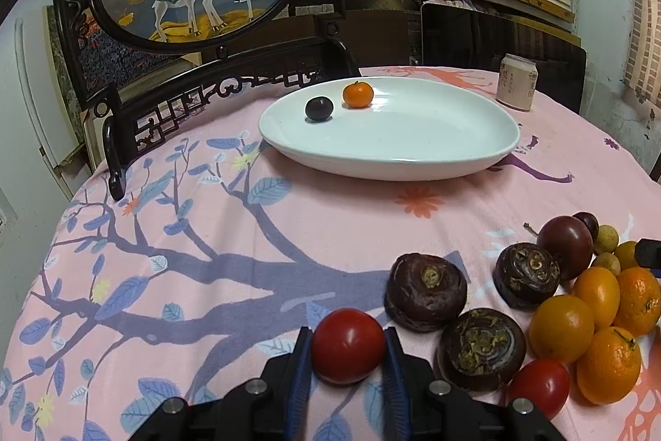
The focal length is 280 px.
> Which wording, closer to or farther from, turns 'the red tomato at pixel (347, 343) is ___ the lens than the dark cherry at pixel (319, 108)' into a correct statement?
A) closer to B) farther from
A)
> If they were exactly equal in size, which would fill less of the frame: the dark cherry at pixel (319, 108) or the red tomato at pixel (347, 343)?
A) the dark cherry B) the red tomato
A)
